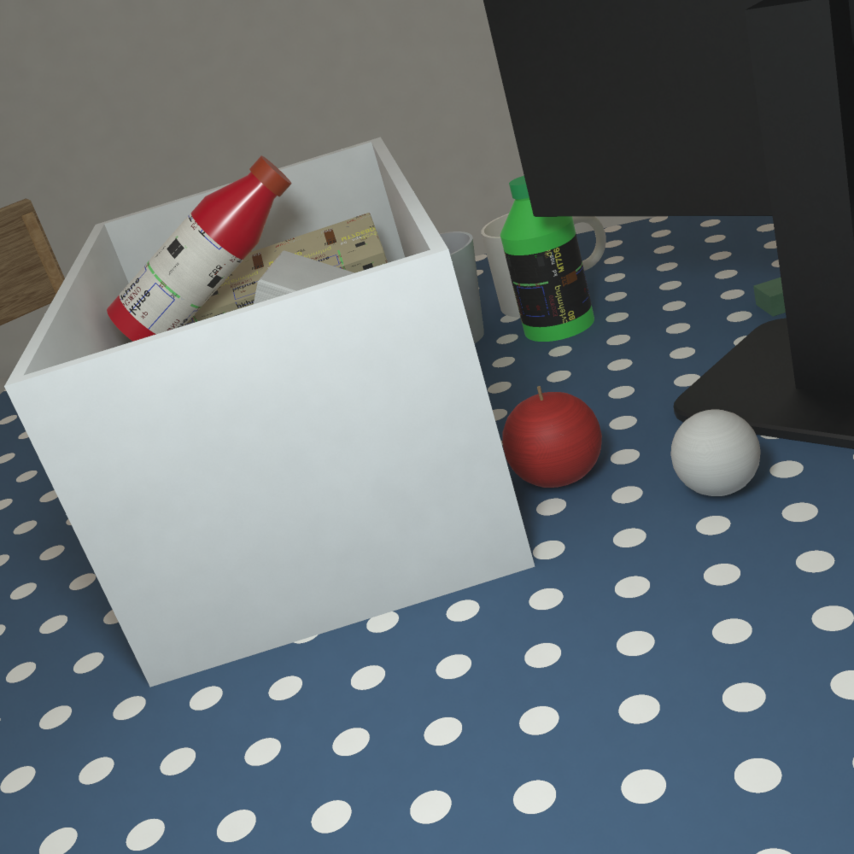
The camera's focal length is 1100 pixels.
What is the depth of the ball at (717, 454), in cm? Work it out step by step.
Real span ≈ 5.5 cm
Edges: (684, 422), (746, 483)
Apparent span = √((746 - 684)² + (483 - 422)²) = 87 px
Distance from the camera = focal length · real span / apparent span = 1100 · 5.5 / 87 = 69.5 cm
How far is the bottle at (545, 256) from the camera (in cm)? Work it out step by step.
Real span ≈ 6.7 cm
Edges: (507, 265), (579, 249)
Apparent span = √((579 - 507)² + (265 - 249)²) = 74 px
Distance from the camera = focal length · real span / apparent span = 1100 · 6.7 / 74 = 99.6 cm
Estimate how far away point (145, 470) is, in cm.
64.7
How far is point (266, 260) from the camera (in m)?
0.90
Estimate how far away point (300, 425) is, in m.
0.65
